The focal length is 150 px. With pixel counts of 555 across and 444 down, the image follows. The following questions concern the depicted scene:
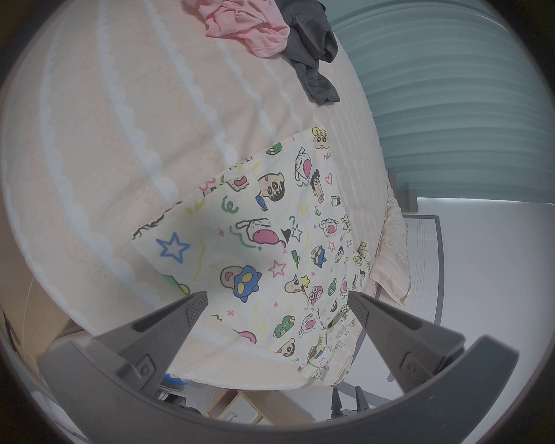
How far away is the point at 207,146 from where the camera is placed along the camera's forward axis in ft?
0.45

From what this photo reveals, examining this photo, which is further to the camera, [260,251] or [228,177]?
[260,251]

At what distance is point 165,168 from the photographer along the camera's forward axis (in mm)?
111

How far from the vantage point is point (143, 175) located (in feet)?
0.32

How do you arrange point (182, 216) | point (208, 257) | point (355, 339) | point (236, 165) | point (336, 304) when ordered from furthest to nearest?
point (355, 339) → point (336, 304) → point (236, 165) → point (208, 257) → point (182, 216)

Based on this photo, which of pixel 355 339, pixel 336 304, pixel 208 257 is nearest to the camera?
pixel 208 257

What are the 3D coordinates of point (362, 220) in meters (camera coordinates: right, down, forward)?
(0.291, -0.007, 0.472)

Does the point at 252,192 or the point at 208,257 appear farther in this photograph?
the point at 252,192

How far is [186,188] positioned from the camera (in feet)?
0.42

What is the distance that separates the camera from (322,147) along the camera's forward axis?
26.5 cm

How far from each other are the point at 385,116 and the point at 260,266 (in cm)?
153.4

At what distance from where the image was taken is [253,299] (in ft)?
0.57

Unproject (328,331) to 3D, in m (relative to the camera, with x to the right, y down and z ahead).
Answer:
(0.146, 0.310, 0.352)

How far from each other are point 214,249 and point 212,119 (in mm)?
138

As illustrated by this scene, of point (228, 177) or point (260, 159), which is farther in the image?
point (260, 159)

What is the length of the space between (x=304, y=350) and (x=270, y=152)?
1.250 feet

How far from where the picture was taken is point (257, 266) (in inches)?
6.77

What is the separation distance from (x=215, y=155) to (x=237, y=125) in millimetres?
50

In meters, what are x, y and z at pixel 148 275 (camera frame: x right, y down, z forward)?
(-0.113, 0.047, 0.102)

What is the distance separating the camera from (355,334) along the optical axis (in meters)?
0.61

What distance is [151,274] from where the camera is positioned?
0.342 feet

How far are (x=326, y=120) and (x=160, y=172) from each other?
35.3cm

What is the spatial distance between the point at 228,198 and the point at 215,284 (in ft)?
0.29
